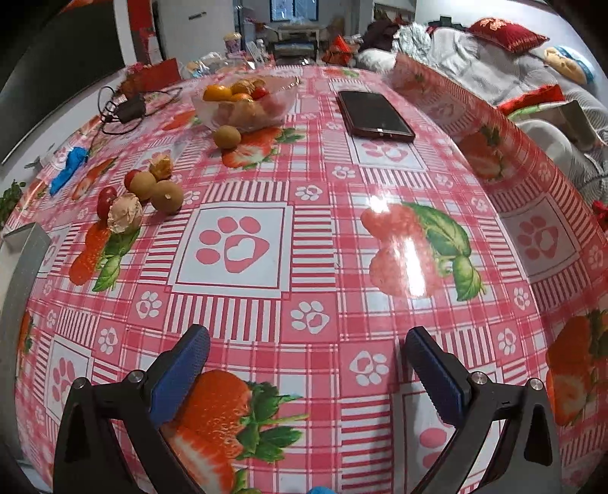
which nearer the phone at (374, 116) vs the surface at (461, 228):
The surface at (461, 228).
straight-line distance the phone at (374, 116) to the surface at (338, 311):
24 centimeters.
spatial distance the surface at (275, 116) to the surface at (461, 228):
21 centimeters.
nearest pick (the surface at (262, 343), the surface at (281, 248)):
The surface at (262, 343).
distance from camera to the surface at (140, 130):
27 centimeters.
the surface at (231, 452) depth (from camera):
8 centimeters.
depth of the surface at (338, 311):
12 centimeters.
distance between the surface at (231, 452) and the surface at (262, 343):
6 centimeters.
